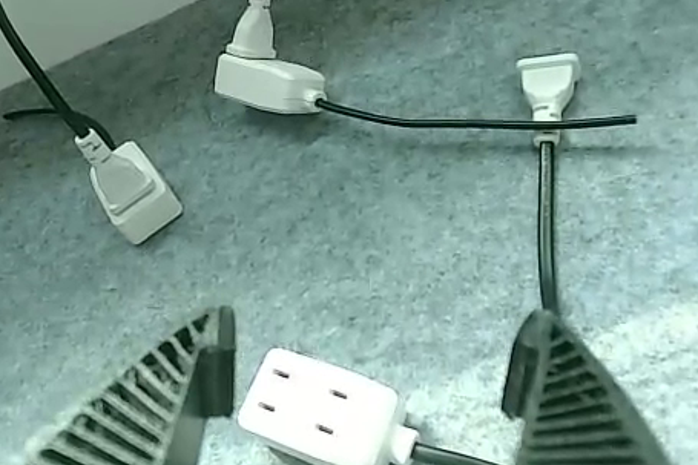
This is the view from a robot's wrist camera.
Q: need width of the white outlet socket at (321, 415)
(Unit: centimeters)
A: 3 cm wide.
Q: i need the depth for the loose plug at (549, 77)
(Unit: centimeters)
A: Looks like 27 cm.
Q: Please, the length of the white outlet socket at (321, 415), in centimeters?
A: That's around 5 cm.
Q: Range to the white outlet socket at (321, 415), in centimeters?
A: Around 22 cm.
